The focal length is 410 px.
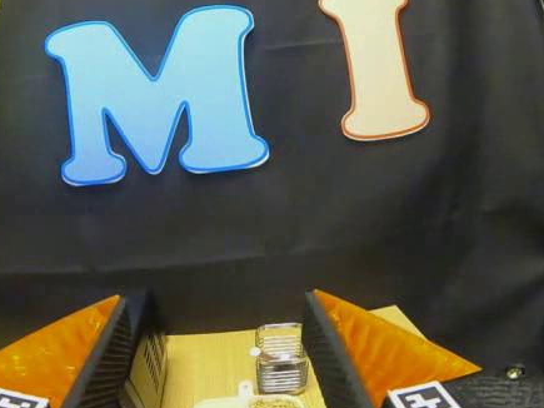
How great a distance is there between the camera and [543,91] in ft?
2.076

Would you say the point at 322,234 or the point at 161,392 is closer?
the point at 161,392

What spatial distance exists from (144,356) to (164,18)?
0.560 meters

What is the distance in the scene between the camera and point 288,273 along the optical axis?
2.298 ft

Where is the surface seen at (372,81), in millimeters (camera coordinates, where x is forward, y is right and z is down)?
(626, 173, -222)

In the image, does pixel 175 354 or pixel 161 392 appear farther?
pixel 175 354

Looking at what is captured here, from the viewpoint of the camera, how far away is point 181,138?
608mm

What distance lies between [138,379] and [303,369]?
258 millimetres

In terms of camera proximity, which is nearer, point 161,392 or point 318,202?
point 161,392

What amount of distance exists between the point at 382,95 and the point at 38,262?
26.97 inches

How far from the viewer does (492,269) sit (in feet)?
2.307

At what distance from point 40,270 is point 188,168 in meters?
0.351

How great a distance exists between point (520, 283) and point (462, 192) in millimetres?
268

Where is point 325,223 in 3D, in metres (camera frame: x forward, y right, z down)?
(0.683, 0.092, 0.039)

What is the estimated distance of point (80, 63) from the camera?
54.2cm

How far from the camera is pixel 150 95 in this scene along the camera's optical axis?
1.890ft

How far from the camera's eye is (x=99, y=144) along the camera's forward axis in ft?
1.915

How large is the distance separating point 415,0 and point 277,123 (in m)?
0.369

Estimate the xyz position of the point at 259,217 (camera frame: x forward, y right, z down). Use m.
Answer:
(0.663, -0.020, 0.025)

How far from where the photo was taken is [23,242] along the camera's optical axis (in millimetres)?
609

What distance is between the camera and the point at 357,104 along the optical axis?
0.633 metres
